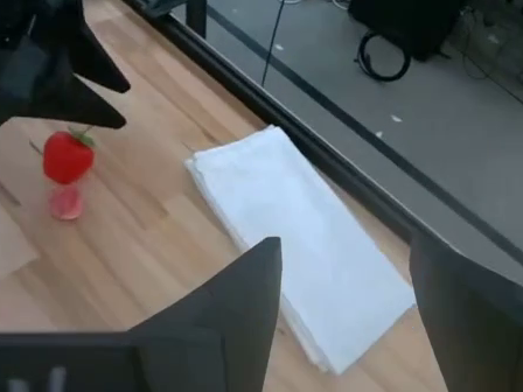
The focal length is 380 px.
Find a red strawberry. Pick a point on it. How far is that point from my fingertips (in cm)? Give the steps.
Where the fingertips would meet: pixel (352, 247), depth ≈ 10.9 cm
Red strawberry: pixel (68, 152), depth ≈ 31.3 cm
Ahead = object depth − fingertip depth = 31.3 − 10.9 = 20.4 cm
Right of the fingertips ≈ -21.7 cm
Down from the fingertips ≈ -4.4 cm
Straight-line distance = √(ahead² + right² + down²) = √(20.4² + (-21.7)² + (-4.4)²) = 30.1 cm
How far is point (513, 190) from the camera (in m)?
1.776
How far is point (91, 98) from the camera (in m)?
0.259
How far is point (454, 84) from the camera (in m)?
2.176
